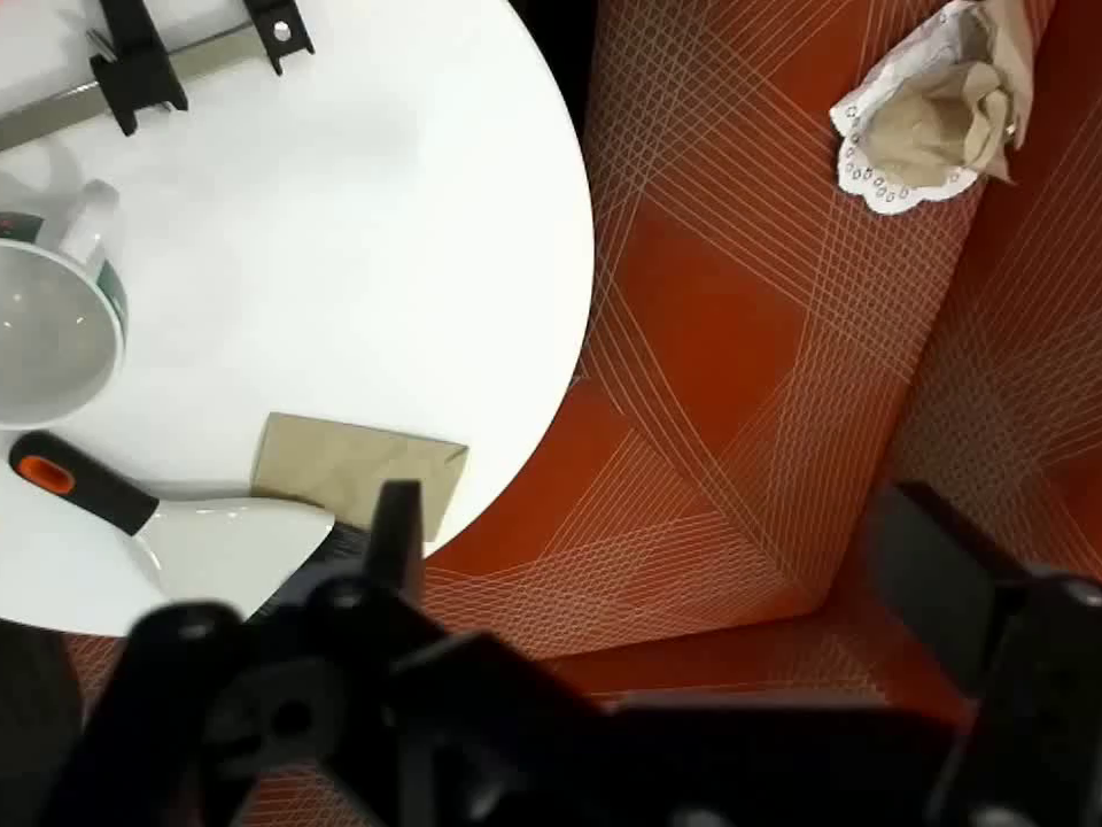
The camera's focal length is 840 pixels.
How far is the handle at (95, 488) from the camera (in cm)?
56.7
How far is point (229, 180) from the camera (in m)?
0.54
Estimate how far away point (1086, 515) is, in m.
1.01
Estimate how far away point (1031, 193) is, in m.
1.00
